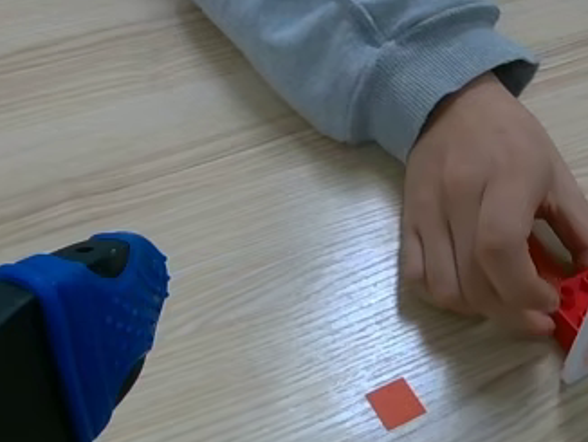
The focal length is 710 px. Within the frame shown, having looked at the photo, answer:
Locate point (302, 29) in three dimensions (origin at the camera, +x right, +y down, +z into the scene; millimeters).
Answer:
(5, -104, 389)

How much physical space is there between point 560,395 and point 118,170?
0.260 meters

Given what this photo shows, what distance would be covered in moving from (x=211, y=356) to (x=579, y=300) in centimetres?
17.2

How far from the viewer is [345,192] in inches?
15.30

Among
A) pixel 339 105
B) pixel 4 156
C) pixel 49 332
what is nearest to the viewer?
pixel 49 332

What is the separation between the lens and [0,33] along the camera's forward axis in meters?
0.483

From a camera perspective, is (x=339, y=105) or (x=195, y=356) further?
(x=339, y=105)

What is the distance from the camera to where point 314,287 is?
1.148 ft

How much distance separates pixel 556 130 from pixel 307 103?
15.0 centimetres

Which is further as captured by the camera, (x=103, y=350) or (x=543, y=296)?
(x=543, y=296)

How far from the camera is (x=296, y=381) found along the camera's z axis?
319 mm

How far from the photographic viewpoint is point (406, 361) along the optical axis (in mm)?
322

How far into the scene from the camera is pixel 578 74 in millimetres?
445

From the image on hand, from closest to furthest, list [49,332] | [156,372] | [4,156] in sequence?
[49,332]
[156,372]
[4,156]

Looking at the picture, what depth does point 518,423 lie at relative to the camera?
30.1 centimetres

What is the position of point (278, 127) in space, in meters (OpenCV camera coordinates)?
(-0.008, -0.055, 0.422)

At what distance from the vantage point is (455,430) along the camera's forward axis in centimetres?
30.1

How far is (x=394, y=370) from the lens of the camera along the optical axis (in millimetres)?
320

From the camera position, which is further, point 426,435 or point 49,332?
point 426,435

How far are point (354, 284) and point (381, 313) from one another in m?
0.021

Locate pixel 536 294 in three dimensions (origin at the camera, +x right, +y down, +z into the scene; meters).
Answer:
(0.105, 0.032, 0.299)

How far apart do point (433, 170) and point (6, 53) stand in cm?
29.5

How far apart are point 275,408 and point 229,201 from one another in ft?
0.404
